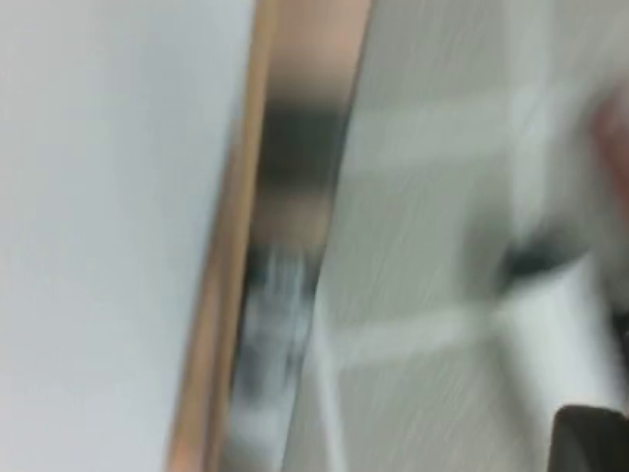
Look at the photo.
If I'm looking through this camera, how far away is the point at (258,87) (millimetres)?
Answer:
192 millimetres.
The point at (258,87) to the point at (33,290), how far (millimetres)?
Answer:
61 millimetres.
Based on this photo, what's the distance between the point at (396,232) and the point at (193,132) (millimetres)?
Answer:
51 millimetres.
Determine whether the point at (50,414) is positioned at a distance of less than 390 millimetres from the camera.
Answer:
Yes.
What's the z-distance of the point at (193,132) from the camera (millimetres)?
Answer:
188 millimetres.
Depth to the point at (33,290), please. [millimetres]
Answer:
189 millimetres.
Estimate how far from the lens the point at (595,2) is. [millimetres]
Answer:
208 millimetres.
